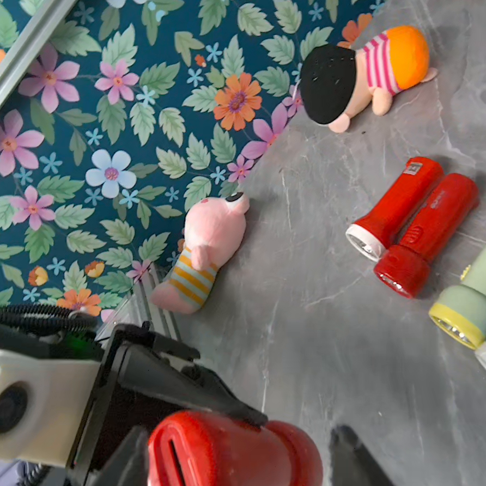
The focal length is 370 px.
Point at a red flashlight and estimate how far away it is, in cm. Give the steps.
Pixel: (404, 267)
Endpoints: (391, 287), (470, 178)
Span in pixels = sqrt((470 - 391)**2 + (287 - 178)**2) = 135 px
Real span ~ 12.2 cm
Distance = focal length * real span / span in pixels = 370 * 12.2 / 135 = 33.4 cm
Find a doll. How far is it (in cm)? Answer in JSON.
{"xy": [345, 79], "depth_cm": 49.1}
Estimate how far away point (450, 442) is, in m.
0.289
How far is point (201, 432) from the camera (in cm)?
13.3
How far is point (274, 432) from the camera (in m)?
0.186
